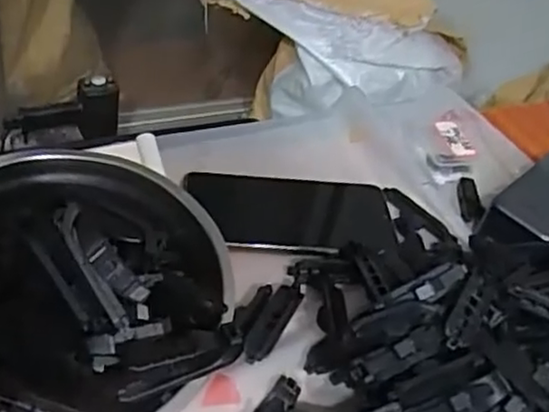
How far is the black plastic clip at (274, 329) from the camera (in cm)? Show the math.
Opposite edges: (294, 286), (247, 362)
Real span ≈ 6.0 cm
Span in pixels = √((294 - 247)² + (362 - 286)²) = 89 px
Focal length ≈ 650 px
Distance from the camera = focal length × real span / span in pixels = 650 × 6.0 / 89 = 43.8 cm
